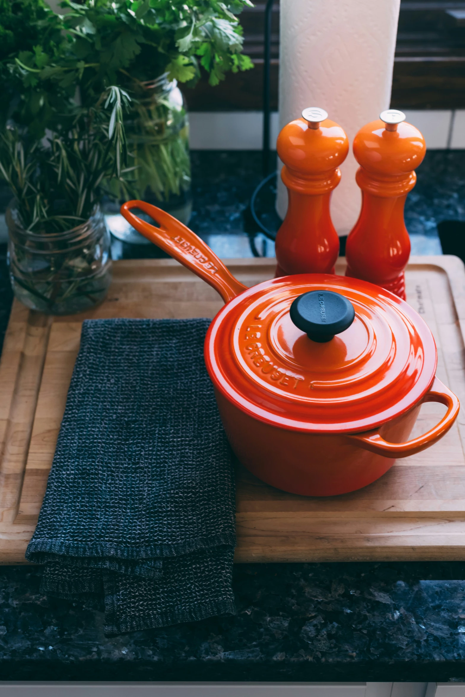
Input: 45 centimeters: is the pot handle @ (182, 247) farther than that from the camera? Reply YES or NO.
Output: YES
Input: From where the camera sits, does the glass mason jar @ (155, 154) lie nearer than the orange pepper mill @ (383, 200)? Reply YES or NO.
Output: NO
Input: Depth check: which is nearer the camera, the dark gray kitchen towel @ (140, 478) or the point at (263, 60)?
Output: the dark gray kitchen towel @ (140, 478)
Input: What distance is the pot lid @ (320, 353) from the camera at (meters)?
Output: around 0.790 meters
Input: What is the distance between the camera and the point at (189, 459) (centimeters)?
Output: around 85.2 centimeters
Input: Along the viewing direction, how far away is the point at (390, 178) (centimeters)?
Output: around 86.3 centimeters
